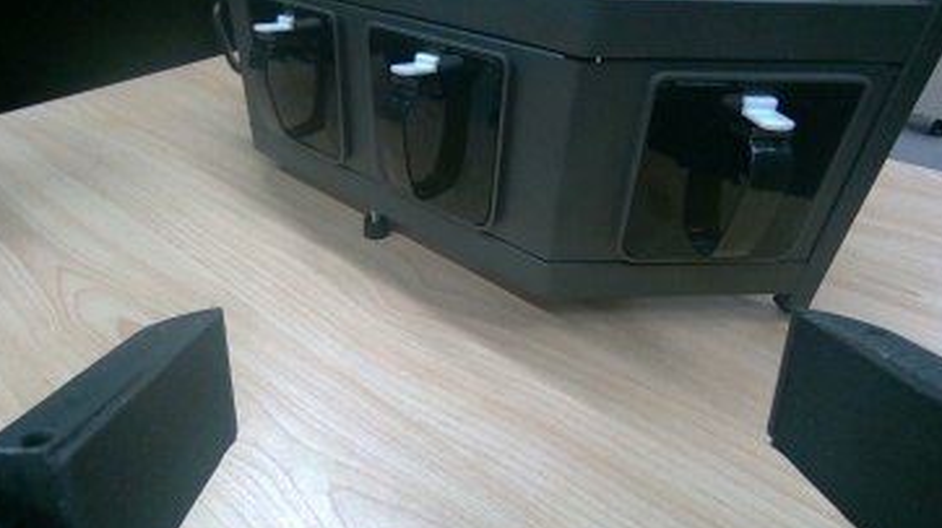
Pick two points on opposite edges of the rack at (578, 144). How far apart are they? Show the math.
Real size ≈ 37.7 cm
Edge pixels: (256, 148), (891, 148)
Size in pixels = 891 - 256 = 635 px
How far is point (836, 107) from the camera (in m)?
0.215
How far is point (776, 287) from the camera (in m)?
0.271
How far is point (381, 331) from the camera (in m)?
0.283
